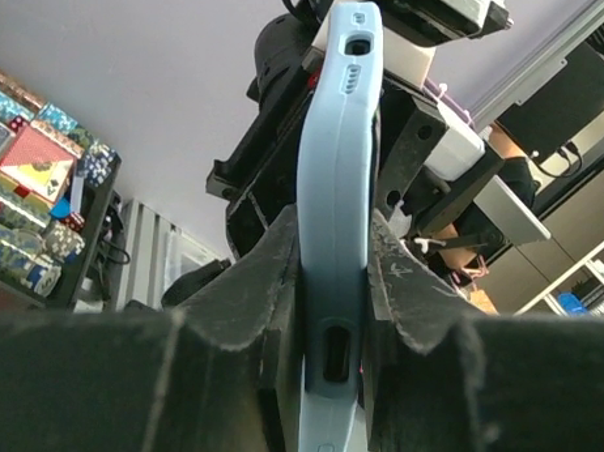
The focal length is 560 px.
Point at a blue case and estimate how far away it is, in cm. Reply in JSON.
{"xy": [335, 171], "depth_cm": 9.5}
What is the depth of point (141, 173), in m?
0.827
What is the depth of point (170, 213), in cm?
86.8
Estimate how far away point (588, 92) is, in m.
1.018
